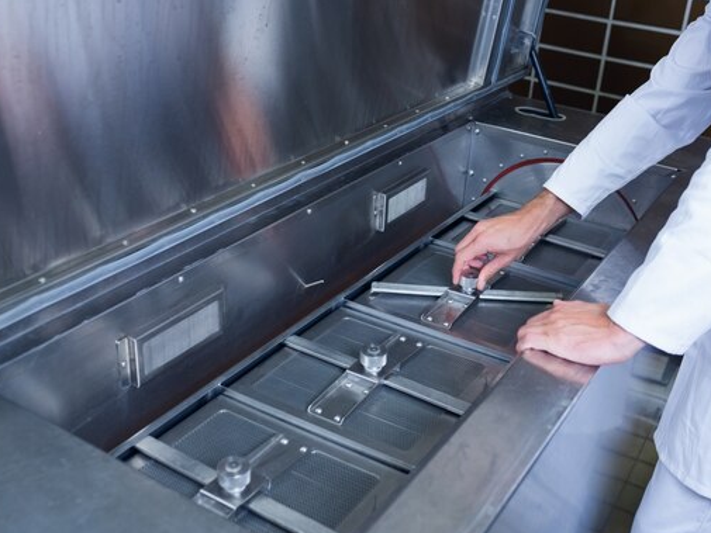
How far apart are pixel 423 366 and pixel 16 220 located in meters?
0.60

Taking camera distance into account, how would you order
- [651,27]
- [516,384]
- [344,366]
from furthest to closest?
1. [651,27]
2. [344,366]
3. [516,384]

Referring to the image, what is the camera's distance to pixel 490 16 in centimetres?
176

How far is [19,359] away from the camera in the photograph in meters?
0.86

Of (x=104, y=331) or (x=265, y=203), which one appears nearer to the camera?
(x=104, y=331)

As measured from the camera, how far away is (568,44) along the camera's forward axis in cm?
254

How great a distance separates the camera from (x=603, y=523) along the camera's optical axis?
4.12 ft

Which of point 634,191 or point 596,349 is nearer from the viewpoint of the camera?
point 596,349

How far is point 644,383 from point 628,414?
6 centimetres

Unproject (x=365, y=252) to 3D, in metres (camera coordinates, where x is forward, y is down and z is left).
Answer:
(1.51, -0.03, -0.02)

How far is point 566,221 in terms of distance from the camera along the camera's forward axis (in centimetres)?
172

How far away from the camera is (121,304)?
977mm

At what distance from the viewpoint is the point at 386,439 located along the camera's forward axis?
105 centimetres

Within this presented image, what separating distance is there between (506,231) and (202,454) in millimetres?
580

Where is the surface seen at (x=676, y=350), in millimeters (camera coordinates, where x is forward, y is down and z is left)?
(914, 98, -371)

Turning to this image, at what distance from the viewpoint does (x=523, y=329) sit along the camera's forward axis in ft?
3.35

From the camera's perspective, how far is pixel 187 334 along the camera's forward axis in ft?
3.58

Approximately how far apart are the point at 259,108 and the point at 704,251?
0.66 metres

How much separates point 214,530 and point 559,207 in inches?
34.4

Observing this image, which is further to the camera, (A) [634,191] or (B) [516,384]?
(A) [634,191]

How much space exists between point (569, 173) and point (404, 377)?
443 mm

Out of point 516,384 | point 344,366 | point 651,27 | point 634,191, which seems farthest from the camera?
point 651,27

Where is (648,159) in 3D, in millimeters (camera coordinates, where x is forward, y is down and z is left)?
(1306, -176, -483)
